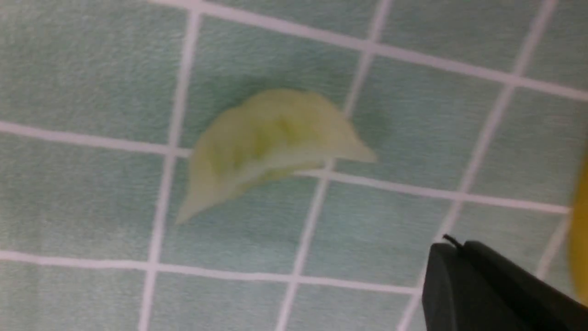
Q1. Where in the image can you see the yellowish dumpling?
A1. (270, 142)

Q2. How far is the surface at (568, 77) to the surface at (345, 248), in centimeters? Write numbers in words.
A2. nine centimetres

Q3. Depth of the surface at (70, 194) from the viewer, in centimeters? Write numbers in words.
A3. thirteen centimetres

